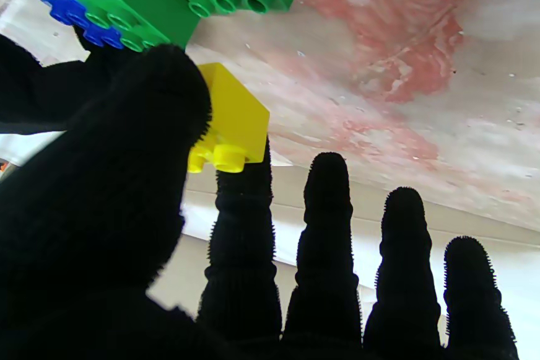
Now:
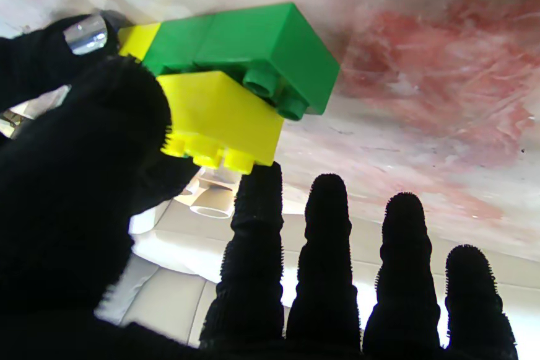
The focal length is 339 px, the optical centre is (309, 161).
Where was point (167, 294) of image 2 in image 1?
hidden
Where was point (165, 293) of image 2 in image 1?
hidden
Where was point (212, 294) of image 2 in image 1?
hidden
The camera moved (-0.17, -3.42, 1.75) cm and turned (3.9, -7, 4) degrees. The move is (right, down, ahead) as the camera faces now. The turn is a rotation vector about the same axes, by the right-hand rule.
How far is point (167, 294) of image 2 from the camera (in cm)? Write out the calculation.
Match in image 1: hidden, so can't triangulate
Depth by eye ≈ 58.7 cm
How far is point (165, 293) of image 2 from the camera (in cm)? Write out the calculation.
Match in image 1: hidden, so can't triangulate
Depth by eye ≈ 59.1 cm
